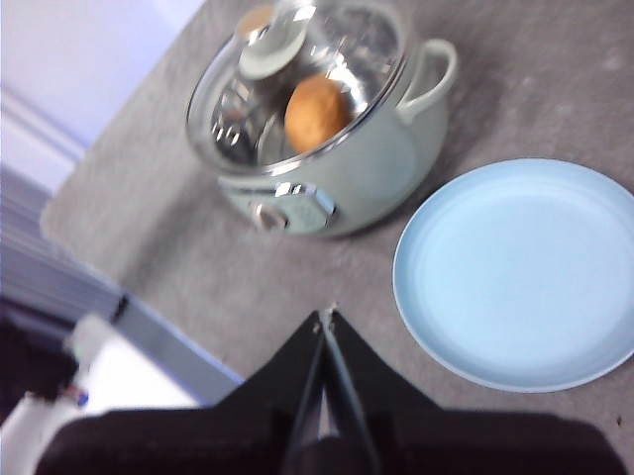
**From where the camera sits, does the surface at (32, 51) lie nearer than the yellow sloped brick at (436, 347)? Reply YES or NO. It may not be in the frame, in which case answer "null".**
null

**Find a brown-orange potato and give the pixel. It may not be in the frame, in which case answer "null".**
(315, 111)

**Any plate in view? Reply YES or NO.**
YES

